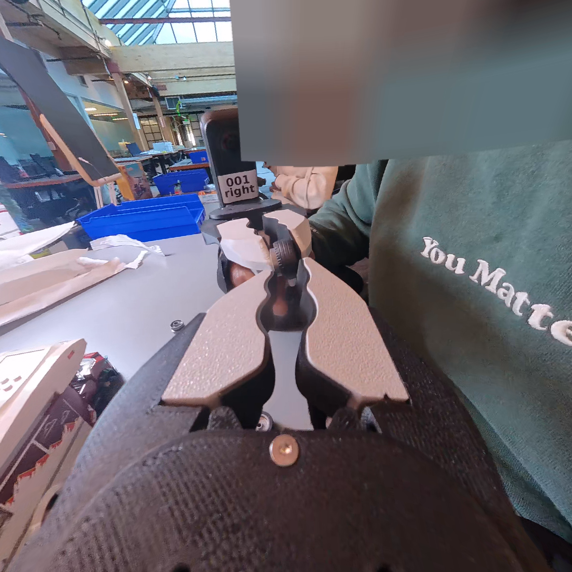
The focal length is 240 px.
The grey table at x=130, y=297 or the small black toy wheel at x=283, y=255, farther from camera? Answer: That would be the grey table.
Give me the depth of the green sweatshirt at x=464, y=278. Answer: The green sweatshirt at x=464, y=278 sits about 6.6 in away.
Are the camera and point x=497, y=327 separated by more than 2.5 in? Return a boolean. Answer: True
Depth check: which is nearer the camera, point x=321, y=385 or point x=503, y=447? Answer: The nearer one is point x=321, y=385.
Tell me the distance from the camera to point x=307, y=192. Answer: Somewhere near 45.3 in.
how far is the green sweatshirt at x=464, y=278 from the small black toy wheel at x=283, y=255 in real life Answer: Estimated: 5.1 in.
